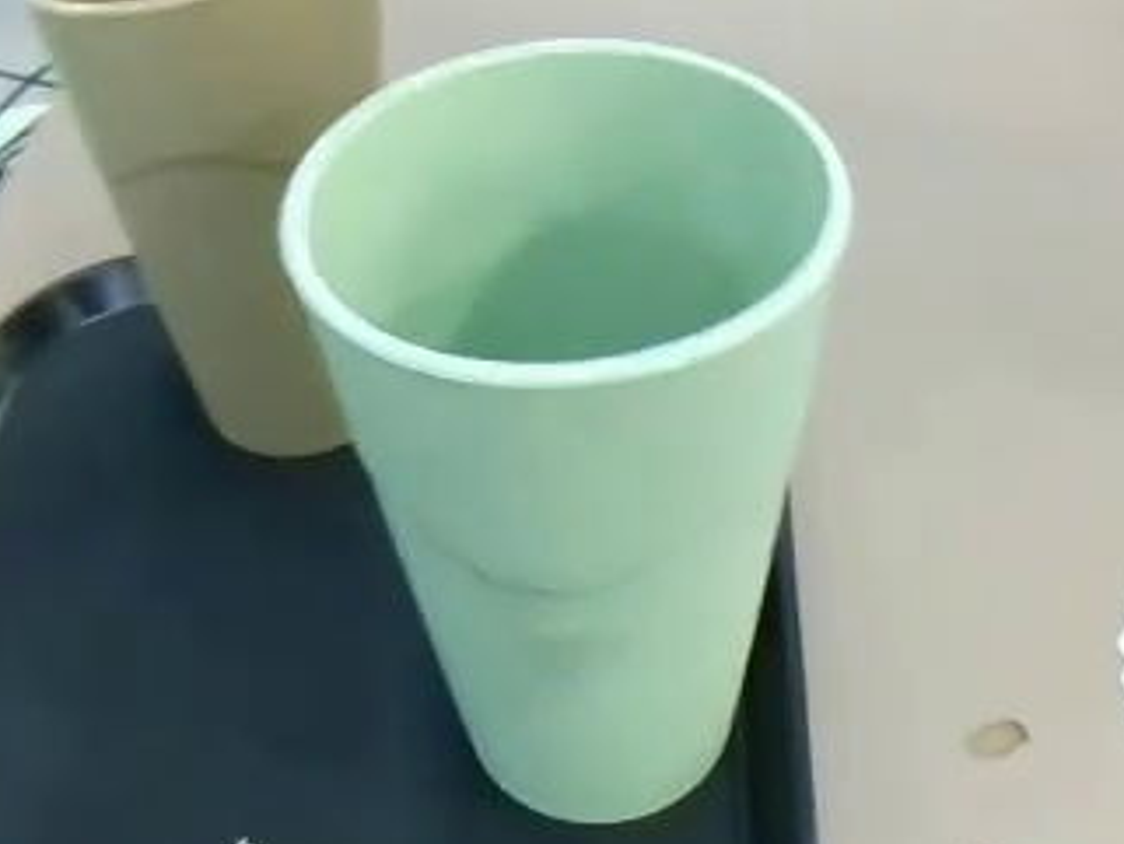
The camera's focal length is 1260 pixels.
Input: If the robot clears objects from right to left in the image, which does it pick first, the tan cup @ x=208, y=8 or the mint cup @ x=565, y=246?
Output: The mint cup
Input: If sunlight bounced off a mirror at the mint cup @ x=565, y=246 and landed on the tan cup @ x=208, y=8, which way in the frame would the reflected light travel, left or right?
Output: Left
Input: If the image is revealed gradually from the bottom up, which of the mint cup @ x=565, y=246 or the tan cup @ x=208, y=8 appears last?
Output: The tan cup
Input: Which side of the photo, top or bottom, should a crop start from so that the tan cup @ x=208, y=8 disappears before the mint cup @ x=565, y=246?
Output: Top
